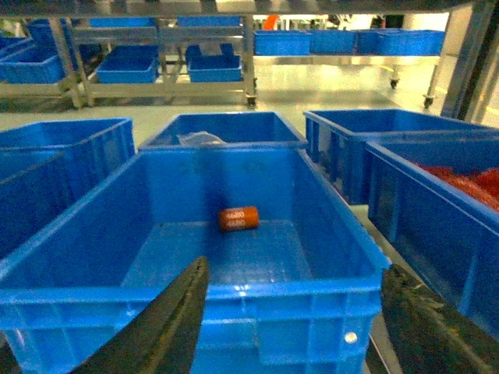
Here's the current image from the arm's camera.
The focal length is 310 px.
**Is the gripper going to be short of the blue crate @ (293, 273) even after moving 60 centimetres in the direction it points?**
Nope

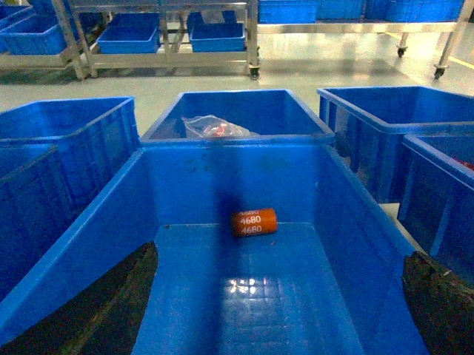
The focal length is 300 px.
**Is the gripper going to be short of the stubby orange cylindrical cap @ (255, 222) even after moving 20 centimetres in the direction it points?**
Yep

